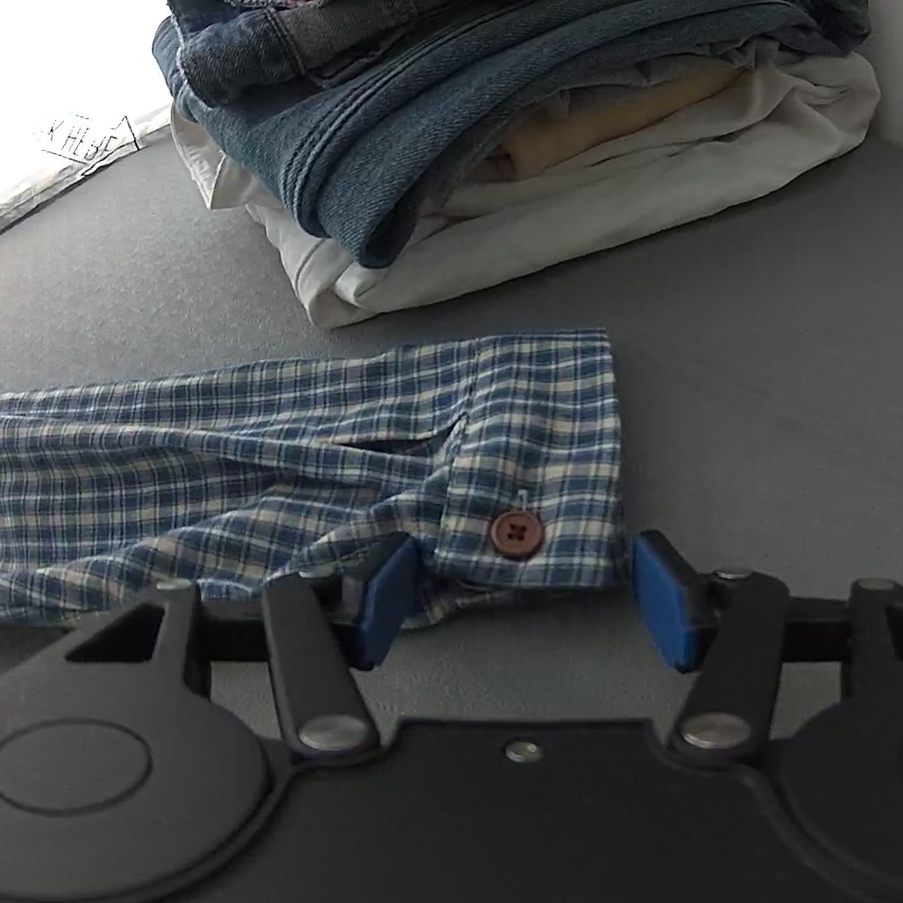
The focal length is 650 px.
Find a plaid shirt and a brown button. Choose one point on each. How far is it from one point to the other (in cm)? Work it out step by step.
Plaid shirt: at (32, 508), depth ~ 18.4 cm
Brown button: at (514, 532), depth ~ 16.3 cm
Offset across the image ~ 17.8 cm
Depth offset = 18.4 - 16.3 = 2.1 cm
Distance = sqrt(offset across the image**2 + depth offset**2) = sqrt(17.8**2 + 2.1**2) = 17.9 cm
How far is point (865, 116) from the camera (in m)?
0.327
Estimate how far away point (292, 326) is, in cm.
26.2
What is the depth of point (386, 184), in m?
0.199
